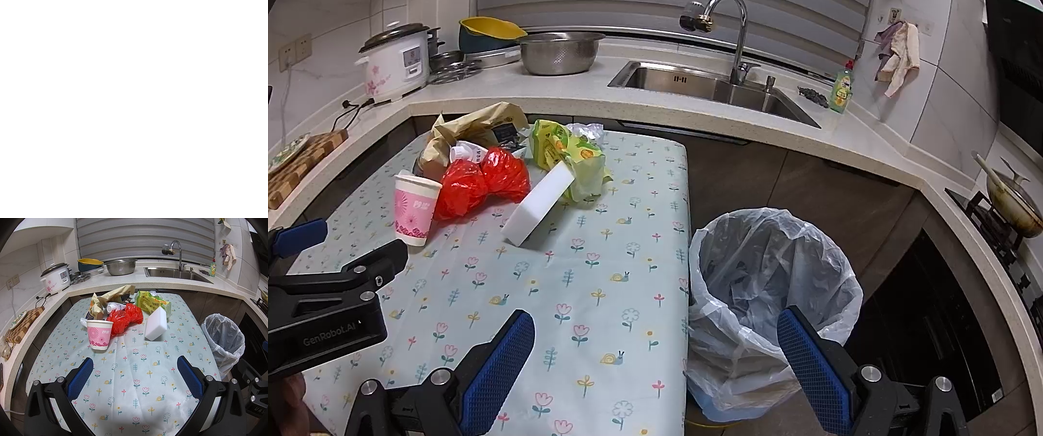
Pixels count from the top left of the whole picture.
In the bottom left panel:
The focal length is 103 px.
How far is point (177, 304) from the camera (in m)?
0.483
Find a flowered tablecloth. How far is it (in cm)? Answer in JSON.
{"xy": [134, 386], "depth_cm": 22.1}
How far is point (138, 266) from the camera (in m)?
0.976
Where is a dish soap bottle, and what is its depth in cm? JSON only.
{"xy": [213, 268], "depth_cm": 75.9}
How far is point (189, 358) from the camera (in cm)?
26.0
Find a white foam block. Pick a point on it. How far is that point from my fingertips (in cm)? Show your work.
Where the fingertips would meet: pixel (134, 353), depth ~ 13.1 cm
White foam block: pixel (156, 324), depth ~ 29.2 cm
Ahead = object depth - fingertip depth = 29.2 - 13.1 = 16.1 cm
Right of the fingertips ~ 6.4 cm
Down from the fingertips ~ -4.3 cm
Distance = sqrt(ahead**2 + right**2 + down**2) = sqrt(16.1**2 + 6.4**2 + (-4.3)**2) = 17.9 cm
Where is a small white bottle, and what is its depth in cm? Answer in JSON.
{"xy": [115, 307], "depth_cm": 35.7}
